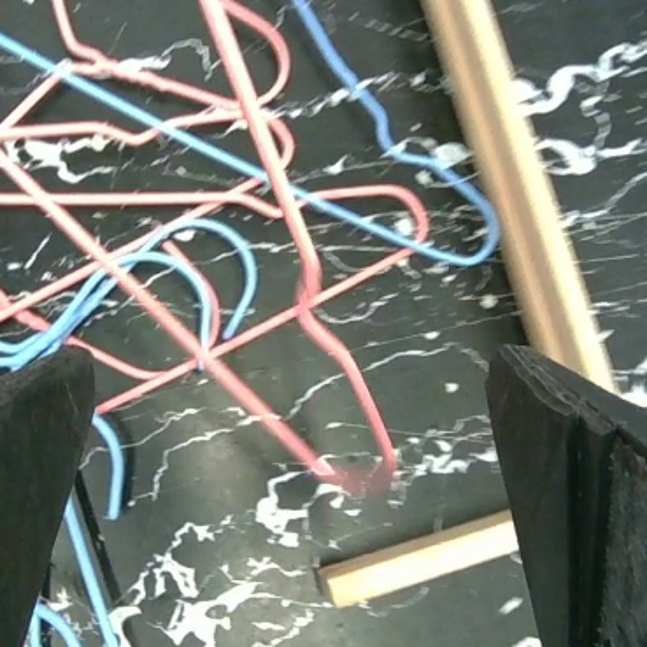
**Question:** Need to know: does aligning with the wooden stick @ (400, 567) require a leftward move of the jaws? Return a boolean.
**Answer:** False

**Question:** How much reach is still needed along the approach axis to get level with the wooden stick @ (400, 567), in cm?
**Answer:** 0.7 centimetres

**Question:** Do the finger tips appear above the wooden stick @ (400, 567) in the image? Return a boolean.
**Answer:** True

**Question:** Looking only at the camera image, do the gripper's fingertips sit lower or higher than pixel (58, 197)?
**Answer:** Lower

